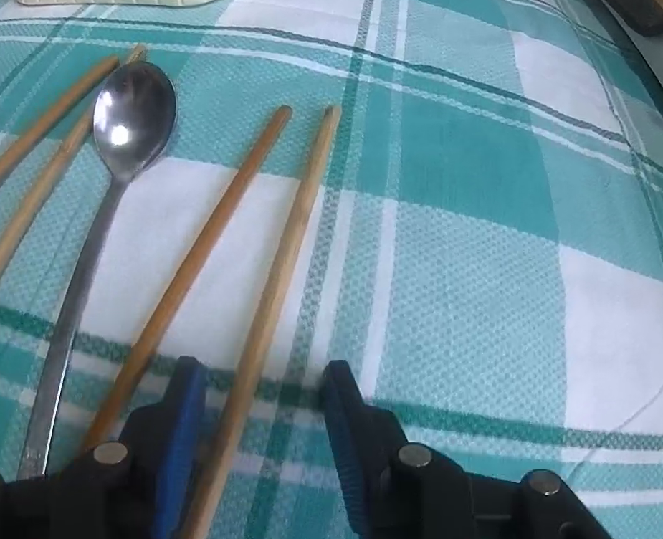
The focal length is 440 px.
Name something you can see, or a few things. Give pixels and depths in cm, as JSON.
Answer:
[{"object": "teal-and-white plaid tablecloth", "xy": [484, 259], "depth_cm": 15.9}]

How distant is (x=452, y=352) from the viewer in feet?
0.455

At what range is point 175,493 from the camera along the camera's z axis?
71 mm

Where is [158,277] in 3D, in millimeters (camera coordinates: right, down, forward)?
(-55, 3, 133)

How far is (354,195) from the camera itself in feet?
0.532

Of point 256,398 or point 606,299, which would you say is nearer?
point 256,398

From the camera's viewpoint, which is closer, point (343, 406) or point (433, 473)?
point (433, 473)

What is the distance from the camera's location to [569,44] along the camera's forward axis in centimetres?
27.1

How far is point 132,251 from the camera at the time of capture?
0.135m

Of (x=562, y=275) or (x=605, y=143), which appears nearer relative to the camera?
(x=562, y=275)

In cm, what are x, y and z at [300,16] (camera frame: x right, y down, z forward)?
(-1.3, -14.1, 21.8)

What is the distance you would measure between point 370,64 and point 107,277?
0.160 m

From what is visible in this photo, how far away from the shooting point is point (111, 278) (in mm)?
129

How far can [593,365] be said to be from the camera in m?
0.146

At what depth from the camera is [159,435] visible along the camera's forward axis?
0.077 m

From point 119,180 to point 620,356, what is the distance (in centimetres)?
20.9

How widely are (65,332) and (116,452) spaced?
0.067 metres

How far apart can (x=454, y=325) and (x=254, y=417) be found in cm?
7.1
